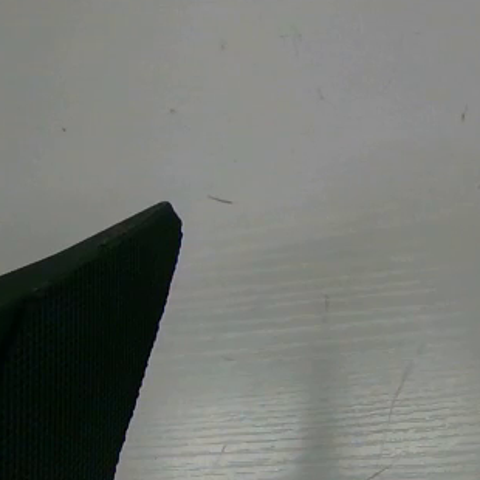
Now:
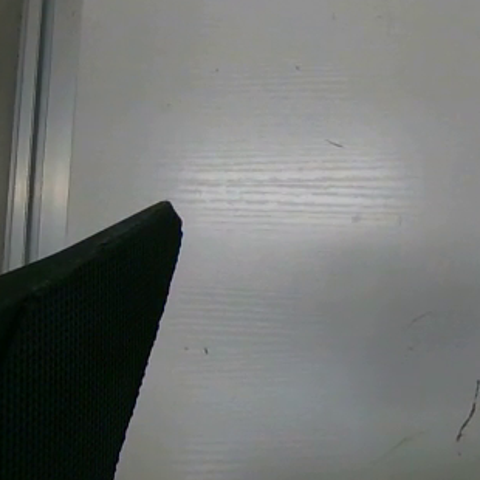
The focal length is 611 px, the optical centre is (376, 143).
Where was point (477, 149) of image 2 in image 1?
[438, 165]
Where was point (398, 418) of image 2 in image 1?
out of view
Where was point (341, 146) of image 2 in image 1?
[224, 191]
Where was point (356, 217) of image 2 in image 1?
[248, 296]
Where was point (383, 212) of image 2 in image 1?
[292, 283]
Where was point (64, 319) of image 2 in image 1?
on the gripper
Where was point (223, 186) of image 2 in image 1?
hidden
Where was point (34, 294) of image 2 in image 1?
on the gripper
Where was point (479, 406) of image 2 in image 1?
out of view
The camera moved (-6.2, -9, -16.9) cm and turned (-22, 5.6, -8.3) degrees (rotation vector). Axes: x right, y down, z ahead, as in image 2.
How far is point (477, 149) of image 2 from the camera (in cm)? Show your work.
Match in image 1: (438, 165)
Lens distortion: small
Without the rotation = (438, 165) rotated by (22, -5.6, 8.3) degrees = (393, -72)
Disparity in y = -72 − 149 = -221 px
Pixels from centre = -72 − 143 = -215 px
Depth = (focal length × move down − pixels from centre × move ahead) ÷ disparity = (611 × (-9) − (-215) × (-16.9)) ÷ (-221) = (-5499 − 3633.5) ÷ (-221) = -9132.5 ÷ (-221) = 41.3 cm
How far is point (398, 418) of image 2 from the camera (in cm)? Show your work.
Match in image 1: out of view, so can't triangulate
Depth by eye ≈ 38.6 cm
